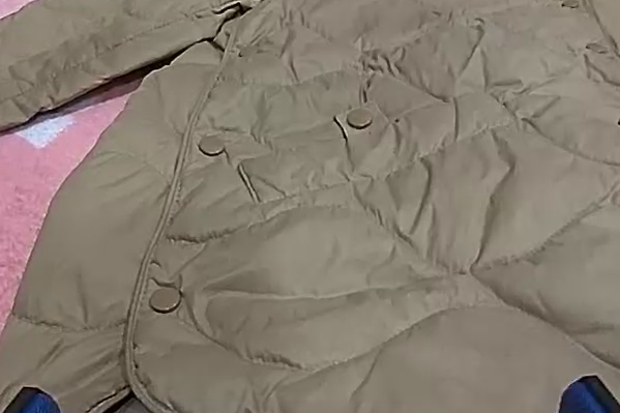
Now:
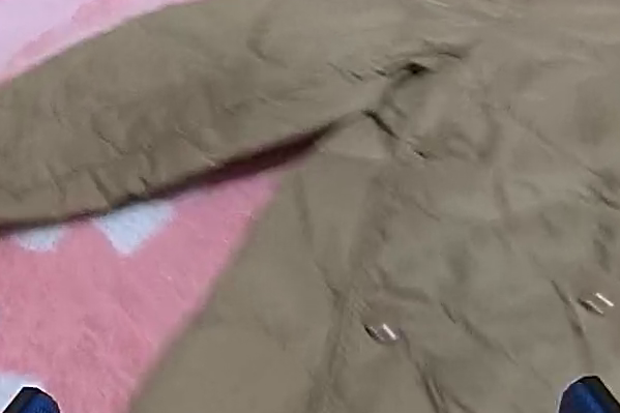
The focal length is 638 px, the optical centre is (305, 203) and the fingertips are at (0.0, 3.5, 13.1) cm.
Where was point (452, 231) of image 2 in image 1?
[256, 91]
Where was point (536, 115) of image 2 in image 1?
[323, 24]
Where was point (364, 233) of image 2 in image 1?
[198, 99]
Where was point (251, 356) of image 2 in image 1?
[125, 173]
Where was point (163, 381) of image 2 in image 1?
[66, 202]
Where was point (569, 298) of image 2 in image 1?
[340, 122]
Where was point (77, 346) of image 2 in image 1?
[10, 205]
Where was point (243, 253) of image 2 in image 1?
[119, 117]
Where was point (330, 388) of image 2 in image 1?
[176, 182]
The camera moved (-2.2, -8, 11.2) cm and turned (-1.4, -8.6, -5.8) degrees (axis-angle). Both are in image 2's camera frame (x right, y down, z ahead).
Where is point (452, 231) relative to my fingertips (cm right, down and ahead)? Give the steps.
Same point in image 1: (256, 91)
Lens distortion: small
With the camera's turn undone = (256, 91) rotated by (1.4, 8.6, 5.8) degrees = (364, 75)
Shift in y = 75 − 231 = -156 px
Pixels from centre = 75 − 203 = -128 px
Depth = (focal length × move down − pixels from centre × move ahead) ÷ shift = (638 × (-8) − (-128) × 11.2) ÷ (-156) = (-5104 − (-1433.6)) ÷ (-156) = -3670.4 ÷ (-156) = 23.5 cm
Right of the camera = (x − centre x) × depth ÷ focal length = (452 − 305) × 23.5 ÷ 638 = 5.4 cm
Down from the camera = (y − centre y) × depth ÷ focal length = (231 − 203) × 23.5 ÷ 638 = 1.0 cm
From the fingertips = (right, down, depth) − fingertips = (5.4, 1.0, 23.5) − (0.0, 3.5, 13.1) = (5.4, -2.5, 10.4) cm
Between the fingers? no
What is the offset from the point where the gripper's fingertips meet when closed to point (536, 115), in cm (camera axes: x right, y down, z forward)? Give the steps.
Same point in image 1: (323, 24)
Lens distortion: large, but it has little effect on this depth
With the camera's turn undone = (323, 24) rotated by (1.4, 8.6, 5.8) degrees = (440, 11)
Shift in y = 11 − 115 = -104 px
Pixels from centre = 11 − 203 = -192 px
Depth = (focal length × move down − pixels from centre × move ahead) ÷ shift = (638 × (-8) − (-192) × 11.2) ÷ (-104) = (-5104 − (-2150.4)) ÷ (-104) = -2953.6 ÷ (-104) = 28.4 cm
Right of the camera ≈ 10.8 cm
Down from the camera ≈ -4.1 cm
From the fingertips = (right, down, depth) − fingertips = (10.8, -4.1, 28.4) − (0.0, 3.5, 13.1) = (10.8, -7.6, 15.3) cm
Between the fingers? no
